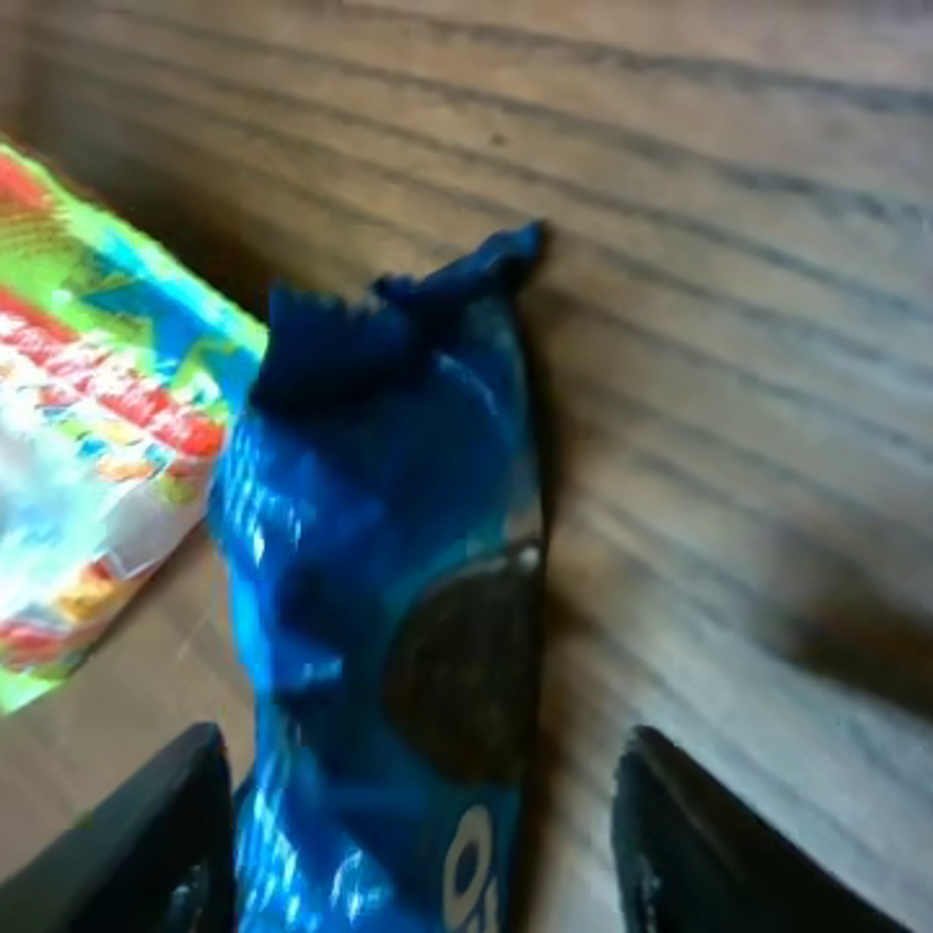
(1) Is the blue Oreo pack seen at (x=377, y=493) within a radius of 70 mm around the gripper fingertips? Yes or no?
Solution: yes
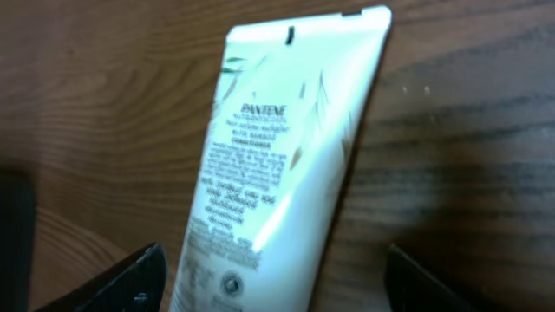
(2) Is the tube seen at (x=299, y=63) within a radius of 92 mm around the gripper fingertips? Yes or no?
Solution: yes
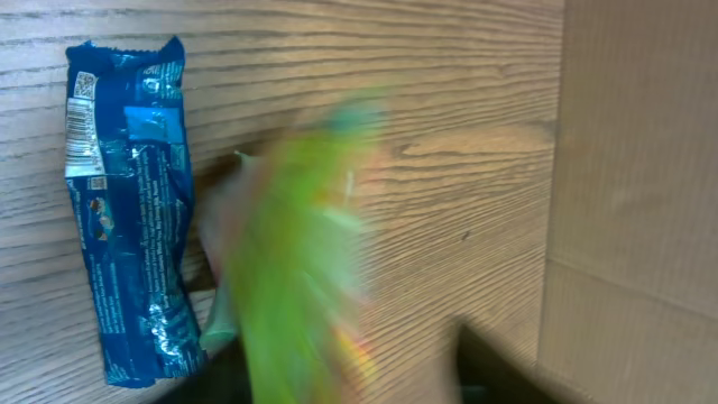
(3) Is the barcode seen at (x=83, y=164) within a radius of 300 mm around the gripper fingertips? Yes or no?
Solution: yes
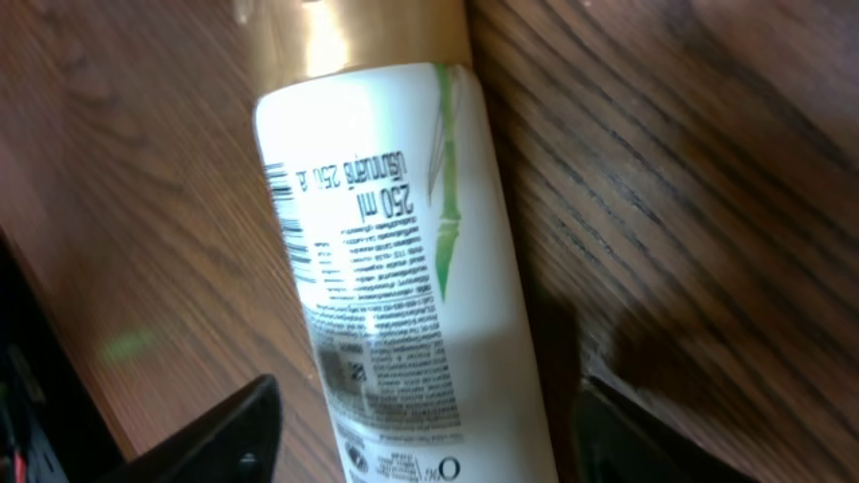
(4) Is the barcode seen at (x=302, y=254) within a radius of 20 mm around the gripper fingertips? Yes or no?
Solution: no
